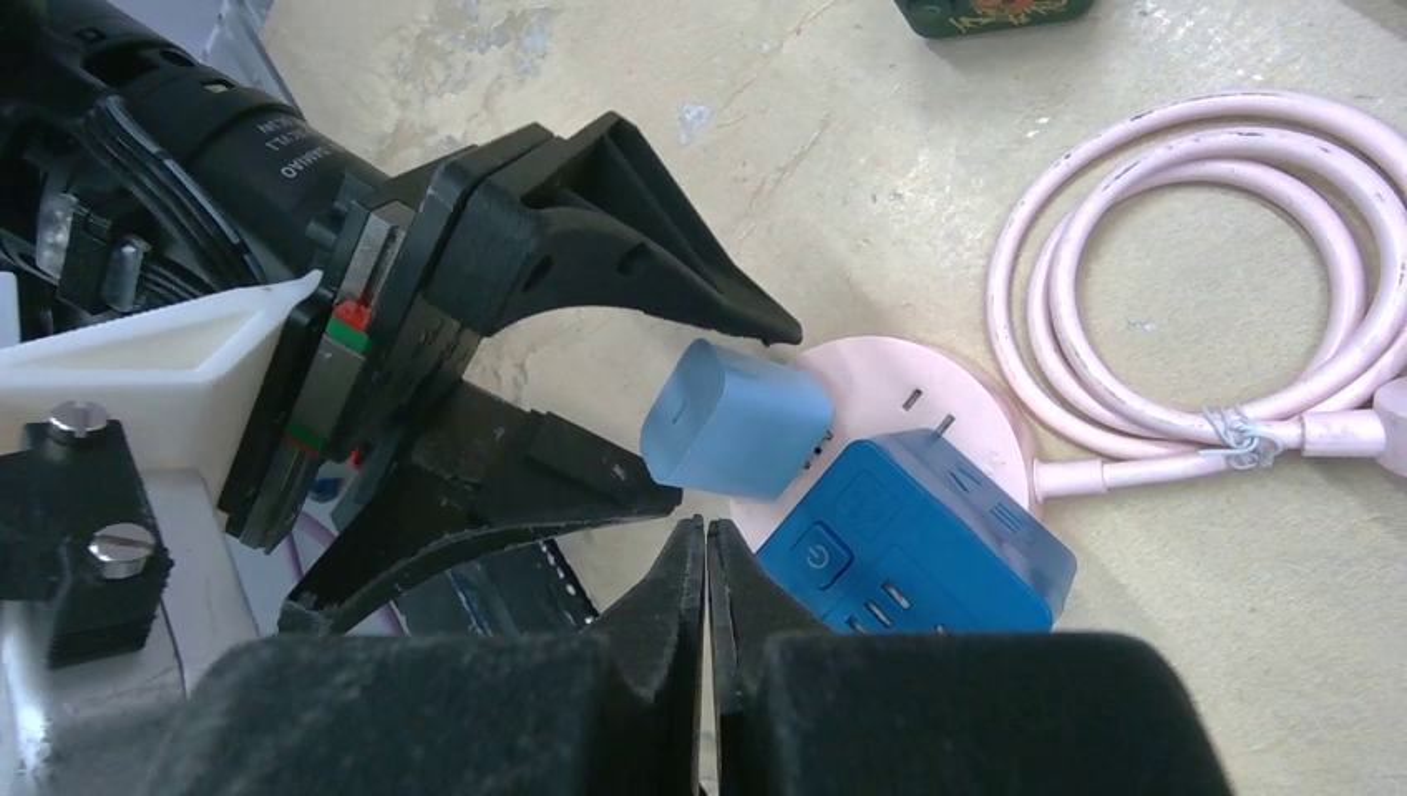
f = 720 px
**Question:** Can you tell me which is farther away, the light blue plug @ (740, 418) or the dark blue cube adapter @ (928, 539)?
**Answer:** The light blue plug is further.

**Question:** Give your best guess for how wide the light blue plug @ (740, 418) is. Measure in millimetres.
**Answer:** It's about 51 millimeters across.

